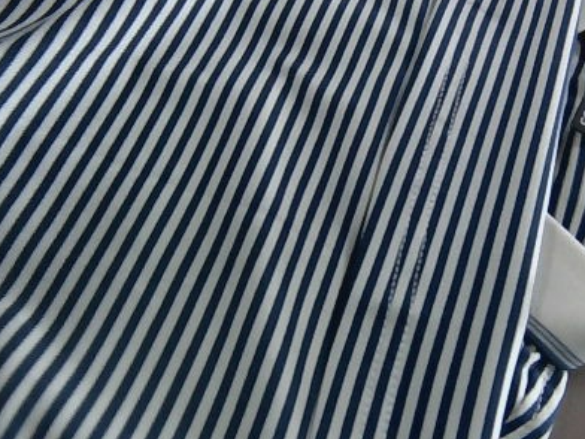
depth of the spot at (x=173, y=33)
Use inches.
9.7 inches
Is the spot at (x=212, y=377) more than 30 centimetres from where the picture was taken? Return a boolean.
False
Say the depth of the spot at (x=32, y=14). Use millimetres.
242 millimetres
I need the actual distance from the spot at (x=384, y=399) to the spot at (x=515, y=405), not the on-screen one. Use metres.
0.039 metres
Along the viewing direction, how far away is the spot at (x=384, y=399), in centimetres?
18.6 centimetres
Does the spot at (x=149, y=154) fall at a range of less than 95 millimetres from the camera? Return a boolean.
False
